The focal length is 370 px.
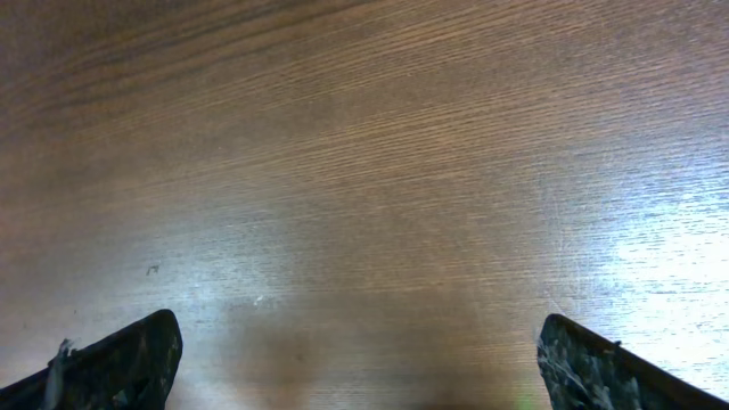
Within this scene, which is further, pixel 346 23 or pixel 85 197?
pixel 85 197

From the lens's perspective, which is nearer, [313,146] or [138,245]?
[313,146]

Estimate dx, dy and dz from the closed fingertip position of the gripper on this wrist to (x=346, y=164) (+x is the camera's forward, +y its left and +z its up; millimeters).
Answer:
(144, 9, 60)

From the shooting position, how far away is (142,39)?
25.0 centimetres

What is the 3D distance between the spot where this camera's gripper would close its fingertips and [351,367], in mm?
220

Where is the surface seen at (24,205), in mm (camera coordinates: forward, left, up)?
(337, 310, -2)

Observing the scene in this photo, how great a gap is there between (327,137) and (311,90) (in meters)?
0.030

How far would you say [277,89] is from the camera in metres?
0.235

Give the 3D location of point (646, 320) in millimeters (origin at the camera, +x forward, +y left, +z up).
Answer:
(219, -171, -70)

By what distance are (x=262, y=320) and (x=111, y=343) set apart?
0.240 metres

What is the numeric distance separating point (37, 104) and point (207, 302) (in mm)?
210

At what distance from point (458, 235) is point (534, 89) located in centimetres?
9.4

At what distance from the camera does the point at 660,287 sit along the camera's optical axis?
0.693ft

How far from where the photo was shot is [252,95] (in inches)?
9.49

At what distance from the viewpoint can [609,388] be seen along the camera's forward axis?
70 mm

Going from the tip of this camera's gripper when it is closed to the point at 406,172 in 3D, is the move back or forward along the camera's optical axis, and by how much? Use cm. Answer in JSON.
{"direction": "forward", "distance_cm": 13.5}

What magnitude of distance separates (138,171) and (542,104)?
0.945 ft

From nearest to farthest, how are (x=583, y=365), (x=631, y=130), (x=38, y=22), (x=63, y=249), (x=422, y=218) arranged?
(x=583, y=365) < (x=631, y=130) < (x=422, y=218) < (x=38, y=22) < (x=63, y=249)

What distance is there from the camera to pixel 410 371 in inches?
10.95

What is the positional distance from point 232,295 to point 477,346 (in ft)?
0.634

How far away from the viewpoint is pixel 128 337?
7.6 centimetres

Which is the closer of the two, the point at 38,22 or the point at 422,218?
the point at 422,218

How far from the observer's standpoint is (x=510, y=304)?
239 millimetres

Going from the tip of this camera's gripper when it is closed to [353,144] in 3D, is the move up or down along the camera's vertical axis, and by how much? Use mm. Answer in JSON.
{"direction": "up", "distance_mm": 72}

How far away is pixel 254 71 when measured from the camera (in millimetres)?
236

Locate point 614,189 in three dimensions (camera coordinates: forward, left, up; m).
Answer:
(0.201, -0.139, 0.008)

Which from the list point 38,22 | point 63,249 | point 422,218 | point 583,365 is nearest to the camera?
point 583,365
